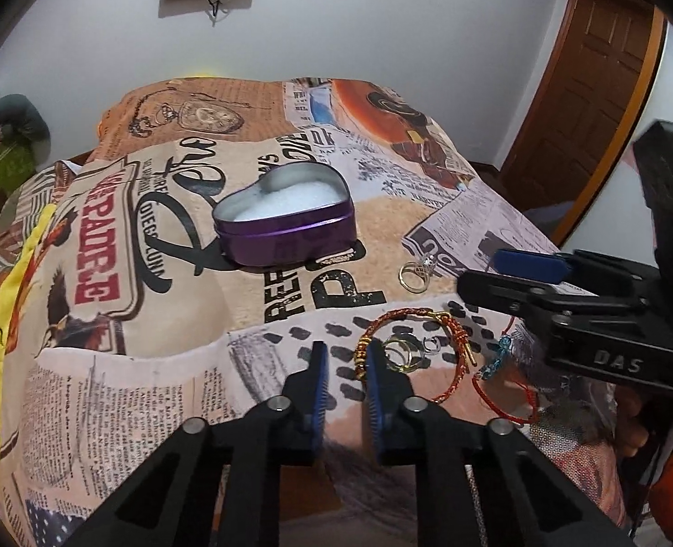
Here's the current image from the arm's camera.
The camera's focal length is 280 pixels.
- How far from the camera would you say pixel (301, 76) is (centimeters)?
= 110
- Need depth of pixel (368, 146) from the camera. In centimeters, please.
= 41
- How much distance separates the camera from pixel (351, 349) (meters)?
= 0.13
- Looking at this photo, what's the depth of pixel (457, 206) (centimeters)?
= 30
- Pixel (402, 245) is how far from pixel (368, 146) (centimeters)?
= 28
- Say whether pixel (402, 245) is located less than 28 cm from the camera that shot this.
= Yes
